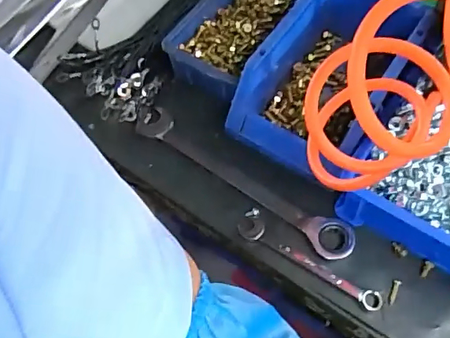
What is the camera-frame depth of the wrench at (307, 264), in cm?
39.1
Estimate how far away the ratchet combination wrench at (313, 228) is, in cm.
42.6
